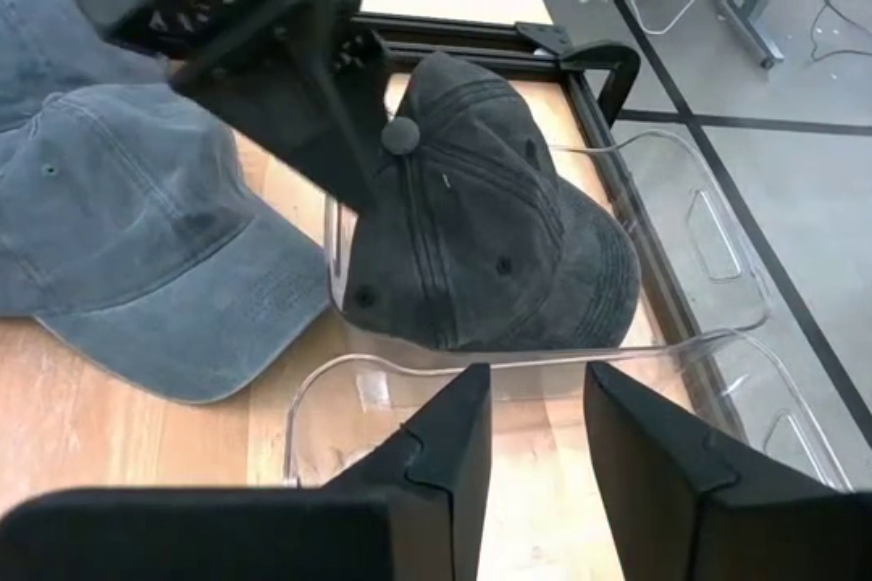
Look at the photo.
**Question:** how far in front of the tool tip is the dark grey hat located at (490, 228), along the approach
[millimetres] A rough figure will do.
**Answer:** about 136 millimeters

